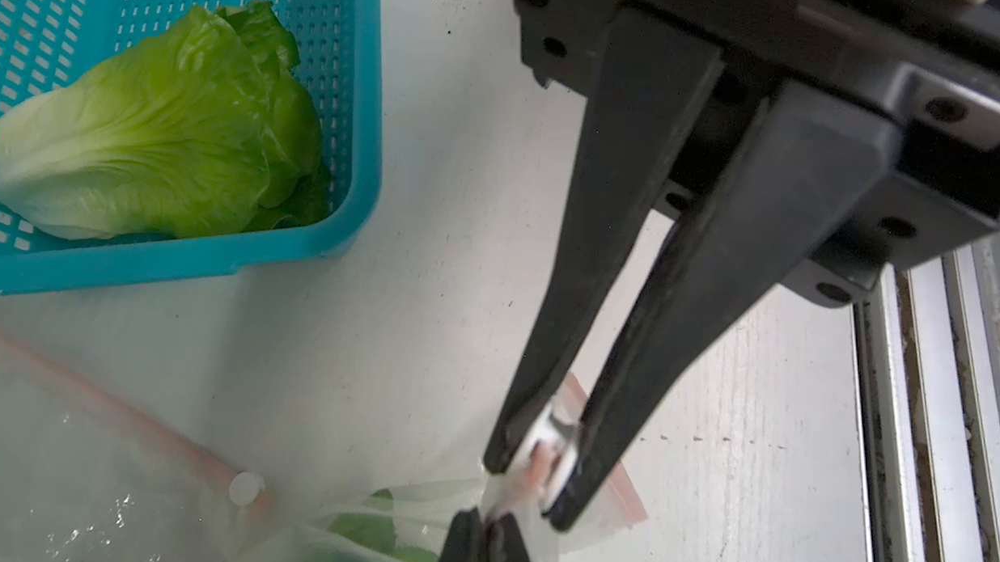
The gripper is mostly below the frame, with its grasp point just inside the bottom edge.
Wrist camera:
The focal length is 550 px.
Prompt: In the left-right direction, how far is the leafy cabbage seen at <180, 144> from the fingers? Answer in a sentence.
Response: With respect to the gripper tips, the lateral displacement of the leafy cabbage seen at <180, 144> is 155 mm left.

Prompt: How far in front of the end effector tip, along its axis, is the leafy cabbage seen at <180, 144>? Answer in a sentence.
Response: Along the tool axis, the leafy cabbage seen at <180, 144> sits beyond the tool tip by 203 mm.

